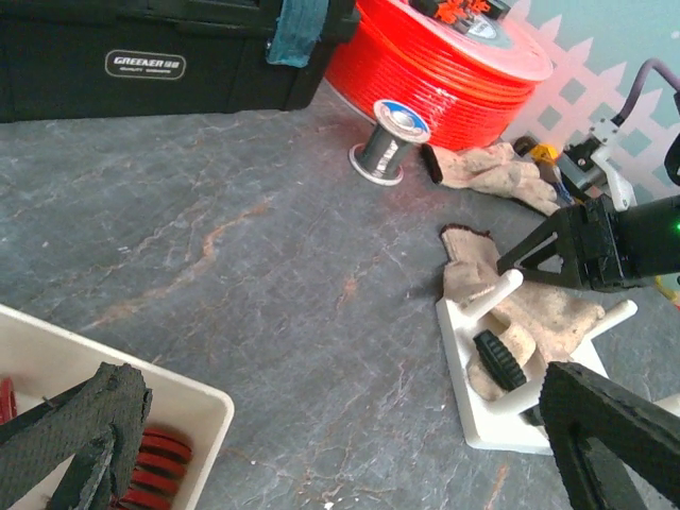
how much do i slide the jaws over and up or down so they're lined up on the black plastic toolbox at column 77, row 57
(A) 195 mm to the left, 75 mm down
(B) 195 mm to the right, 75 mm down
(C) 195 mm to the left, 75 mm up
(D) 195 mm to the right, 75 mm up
C
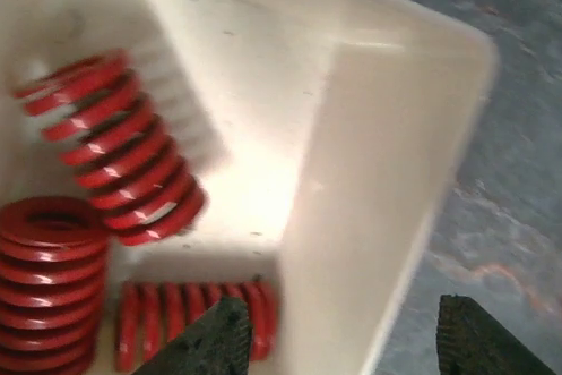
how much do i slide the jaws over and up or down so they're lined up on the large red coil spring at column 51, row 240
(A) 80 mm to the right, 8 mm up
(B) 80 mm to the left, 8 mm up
B
